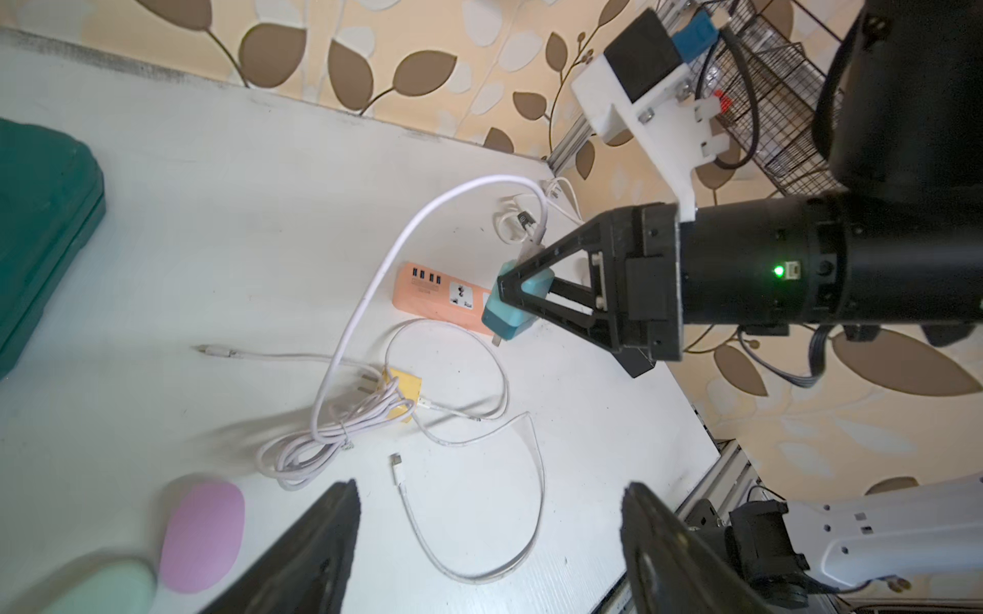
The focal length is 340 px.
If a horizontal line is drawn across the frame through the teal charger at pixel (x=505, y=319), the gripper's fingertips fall below it.
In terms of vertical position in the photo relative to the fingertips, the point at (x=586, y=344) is further up.
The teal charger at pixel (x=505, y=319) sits 0.232m from the camera.
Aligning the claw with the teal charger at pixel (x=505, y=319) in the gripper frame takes 0.010m to the right and 0.024m down.
